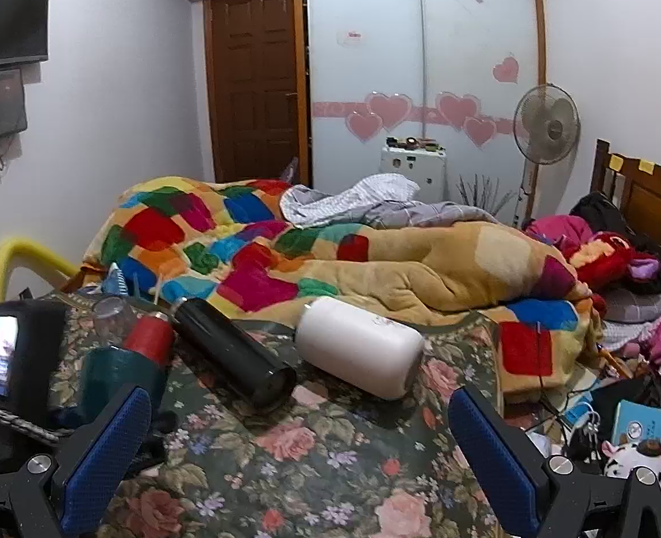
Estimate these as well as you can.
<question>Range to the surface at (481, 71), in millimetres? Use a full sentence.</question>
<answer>The distance between the camera and the surface at (481, 71) comes out to 1825 mm.</answer>
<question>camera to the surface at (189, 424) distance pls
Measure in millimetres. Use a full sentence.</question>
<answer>The surface at (189, 424) appears at a camera distance of 350 mm.</answer>
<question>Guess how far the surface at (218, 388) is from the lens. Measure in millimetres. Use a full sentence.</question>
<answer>From the lens, the surface at (218, 388) is about 399 mm away.</answer>
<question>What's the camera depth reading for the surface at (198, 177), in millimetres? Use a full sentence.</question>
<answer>Judging by eye, the surface at (198, 177) is 2860 mm from the camera.</answer>
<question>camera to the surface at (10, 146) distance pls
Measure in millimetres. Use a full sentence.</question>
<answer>The image puts the surface at (10, 146) at a depth of 965 mm.</answer>
